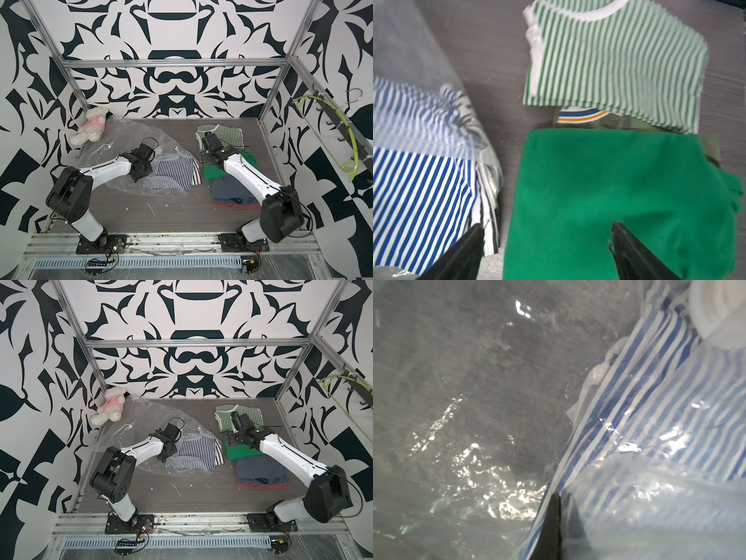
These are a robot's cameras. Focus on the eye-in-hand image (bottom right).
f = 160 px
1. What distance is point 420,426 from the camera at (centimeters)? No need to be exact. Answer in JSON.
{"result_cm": 10}
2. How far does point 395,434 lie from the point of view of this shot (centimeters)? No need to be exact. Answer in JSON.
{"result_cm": 10}
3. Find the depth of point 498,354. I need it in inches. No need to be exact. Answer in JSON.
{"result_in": 4}
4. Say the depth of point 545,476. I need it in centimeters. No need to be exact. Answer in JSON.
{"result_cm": 12}
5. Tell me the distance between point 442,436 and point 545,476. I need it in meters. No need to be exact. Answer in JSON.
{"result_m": 0.08}
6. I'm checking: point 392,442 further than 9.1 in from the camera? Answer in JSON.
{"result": false}
